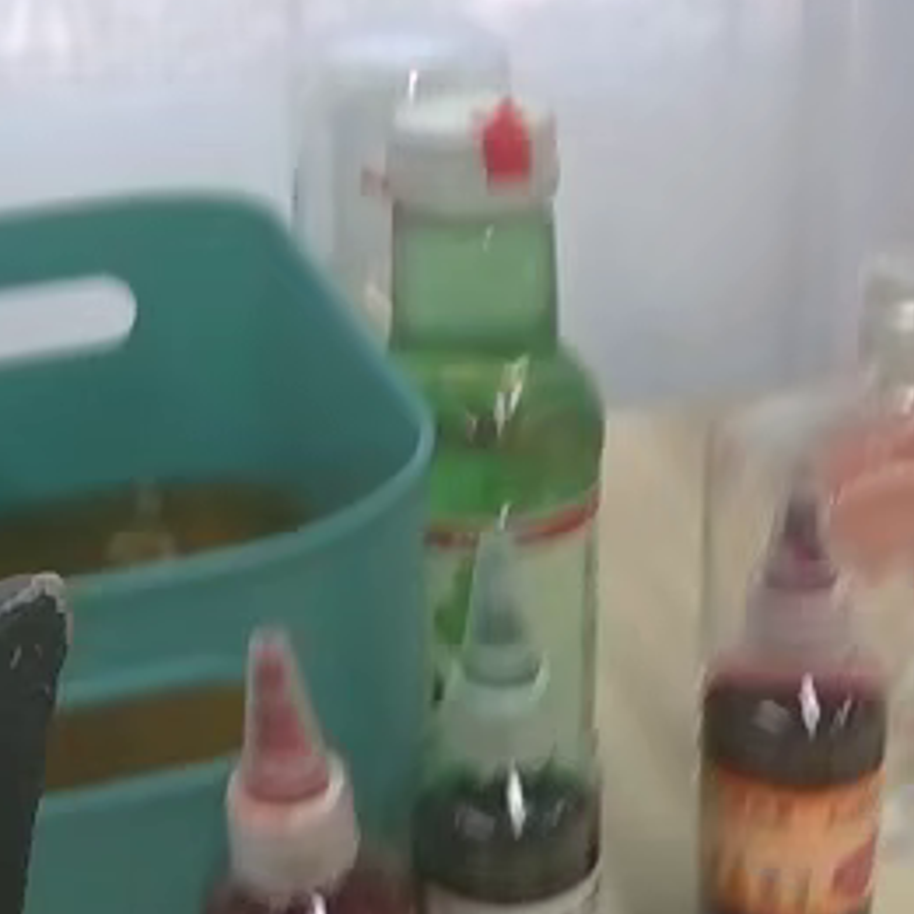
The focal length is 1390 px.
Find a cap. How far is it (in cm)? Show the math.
Pixel: (467, 152)
Opposite edges: (386, 154), (555, 154)
Size in the image = 555 - 386 = 169 px
Physical size ≈ 3.8 cm
Depth = focal length * physical size / size in the image = 1390 * 3.8 / 169 = 31.3 cm
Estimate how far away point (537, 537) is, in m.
0.337
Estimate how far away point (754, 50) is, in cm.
72.5
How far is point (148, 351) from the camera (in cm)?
48.9
